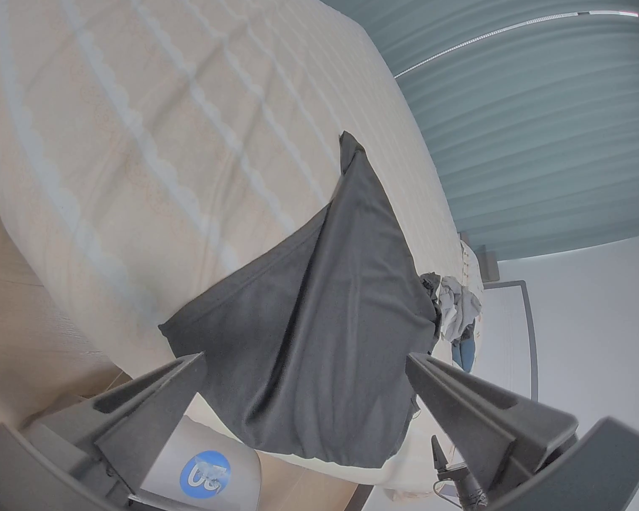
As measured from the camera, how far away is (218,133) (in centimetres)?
17.6

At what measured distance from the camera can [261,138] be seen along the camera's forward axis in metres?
0.21

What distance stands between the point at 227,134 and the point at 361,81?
1.748 feet

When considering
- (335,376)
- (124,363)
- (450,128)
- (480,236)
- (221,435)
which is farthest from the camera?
(480,236)

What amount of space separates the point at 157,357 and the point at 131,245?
0.267ft

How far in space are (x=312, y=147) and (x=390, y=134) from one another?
0.41 m

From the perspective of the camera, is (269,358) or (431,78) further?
(431,78)

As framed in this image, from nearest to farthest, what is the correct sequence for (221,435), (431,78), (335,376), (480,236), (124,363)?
(124,363) < (221,435) < (335,376) < (431,78) < (480,236)

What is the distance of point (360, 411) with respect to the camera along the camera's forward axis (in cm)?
27.9

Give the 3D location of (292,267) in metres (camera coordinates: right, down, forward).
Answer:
(-0.027, 0.012, 0.218)

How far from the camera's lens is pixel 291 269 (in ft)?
0.71

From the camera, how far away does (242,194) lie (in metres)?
0.19

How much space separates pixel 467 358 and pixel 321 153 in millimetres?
972

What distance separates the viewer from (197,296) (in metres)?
0.15

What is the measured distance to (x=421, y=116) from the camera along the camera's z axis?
1275 mm

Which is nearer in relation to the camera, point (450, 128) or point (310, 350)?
point (310, 350)

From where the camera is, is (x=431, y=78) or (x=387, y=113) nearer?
(x=387, y=113)

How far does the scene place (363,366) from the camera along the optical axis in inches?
11.62

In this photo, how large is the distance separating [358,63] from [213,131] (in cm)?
63.9

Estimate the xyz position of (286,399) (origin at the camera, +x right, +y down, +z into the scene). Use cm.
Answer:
(-3.0, 14.1, 18.8)

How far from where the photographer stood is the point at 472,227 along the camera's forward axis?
1622mm

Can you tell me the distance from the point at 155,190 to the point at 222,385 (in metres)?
0.16

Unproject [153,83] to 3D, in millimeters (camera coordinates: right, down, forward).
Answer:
(-142, -151, 125)
